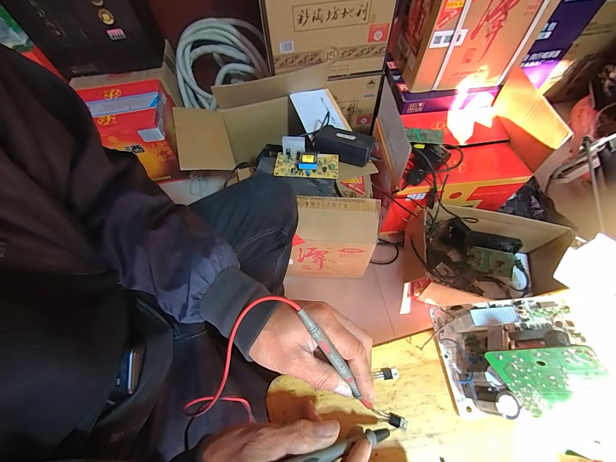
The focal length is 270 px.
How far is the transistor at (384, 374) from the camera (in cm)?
29.5
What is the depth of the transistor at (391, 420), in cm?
27.6
